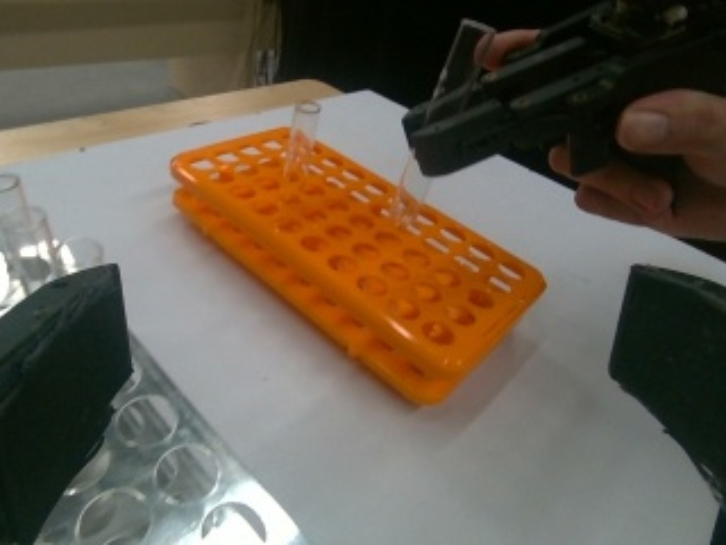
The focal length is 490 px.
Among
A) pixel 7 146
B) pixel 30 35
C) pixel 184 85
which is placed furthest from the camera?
pixel 184 85

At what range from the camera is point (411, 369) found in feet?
0.89

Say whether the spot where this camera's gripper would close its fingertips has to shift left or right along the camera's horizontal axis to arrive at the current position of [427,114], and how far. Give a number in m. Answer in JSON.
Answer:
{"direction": "right", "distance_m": 0.030}

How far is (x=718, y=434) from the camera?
77 mm

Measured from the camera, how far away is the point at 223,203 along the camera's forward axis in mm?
312

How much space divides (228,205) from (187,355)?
99 millimetres

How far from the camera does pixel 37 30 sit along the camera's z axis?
1288mm

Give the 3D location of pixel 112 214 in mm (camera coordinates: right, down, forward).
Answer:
(-185, -43, 347)

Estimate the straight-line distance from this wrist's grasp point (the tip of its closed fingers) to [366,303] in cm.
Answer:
15.2

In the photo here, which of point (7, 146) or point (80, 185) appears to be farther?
point (7, 146)

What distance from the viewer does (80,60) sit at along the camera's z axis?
1416 millimetres

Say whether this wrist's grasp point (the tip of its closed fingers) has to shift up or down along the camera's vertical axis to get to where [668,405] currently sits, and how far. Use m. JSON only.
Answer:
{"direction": "down", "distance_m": 0.020}

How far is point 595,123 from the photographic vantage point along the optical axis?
0.695 feet

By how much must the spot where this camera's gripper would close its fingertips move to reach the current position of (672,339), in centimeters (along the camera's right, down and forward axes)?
(5.1, 0.9, -2.8)

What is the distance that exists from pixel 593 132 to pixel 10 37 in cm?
159.0

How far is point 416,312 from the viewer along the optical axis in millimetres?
270

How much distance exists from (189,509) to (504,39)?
0.25m

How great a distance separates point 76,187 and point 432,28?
1.13 m

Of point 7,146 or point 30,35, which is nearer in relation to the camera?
point 7,146

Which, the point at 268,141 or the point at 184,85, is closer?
the point at 268,141

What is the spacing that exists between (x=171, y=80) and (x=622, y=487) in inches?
91.03

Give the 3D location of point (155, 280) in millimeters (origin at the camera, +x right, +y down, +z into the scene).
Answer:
(-134, 5, 307)

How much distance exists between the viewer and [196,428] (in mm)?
158

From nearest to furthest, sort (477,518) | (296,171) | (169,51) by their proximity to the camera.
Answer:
(477,518), (296,171), (169,51)

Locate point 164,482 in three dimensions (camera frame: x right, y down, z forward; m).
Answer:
(-0.059, 0.063, 0.142)

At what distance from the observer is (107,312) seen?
0.08m

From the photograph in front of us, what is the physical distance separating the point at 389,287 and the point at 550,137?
4.37 inches
